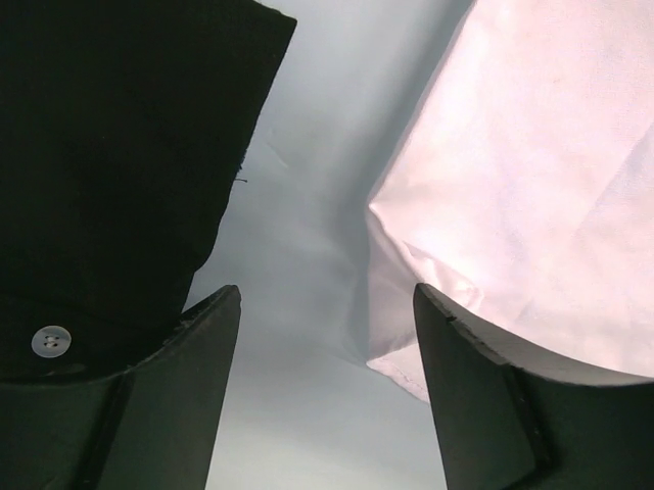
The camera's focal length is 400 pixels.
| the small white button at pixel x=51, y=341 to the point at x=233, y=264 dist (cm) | 8 |
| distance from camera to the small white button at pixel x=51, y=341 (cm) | 14 |
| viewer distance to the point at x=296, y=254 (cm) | 18 |
